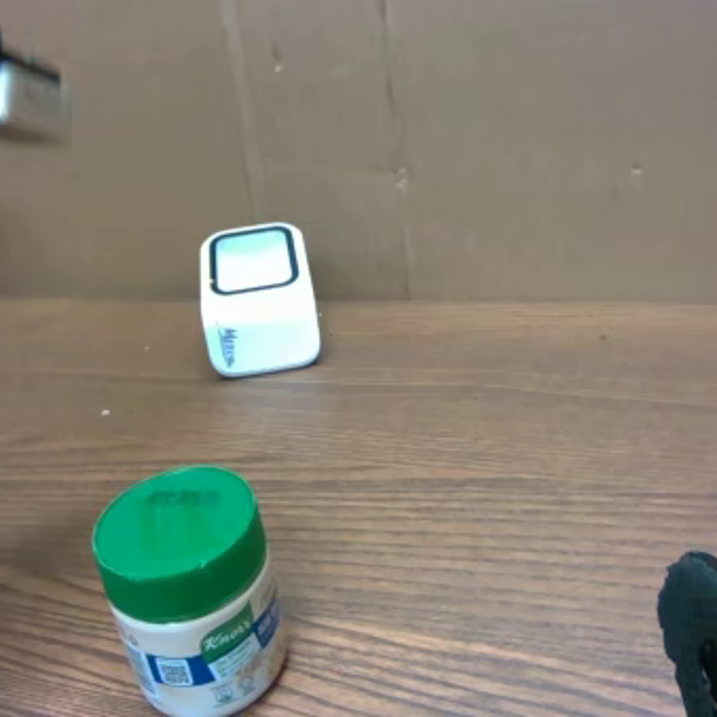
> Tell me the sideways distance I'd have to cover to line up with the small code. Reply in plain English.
The left/right gap between the gripper fingers and the small code measures 2.3 inches to the left.
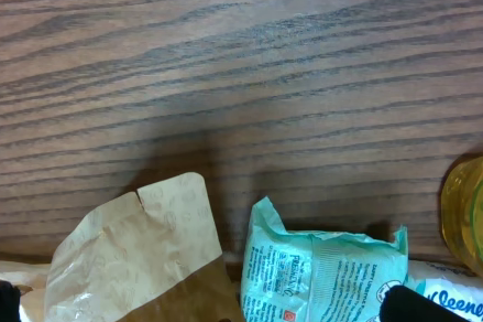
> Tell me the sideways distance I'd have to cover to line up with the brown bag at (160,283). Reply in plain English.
The left/right gap between the gripper fingers and the brown bag at (160,283) measures 0.8 inches to the left.
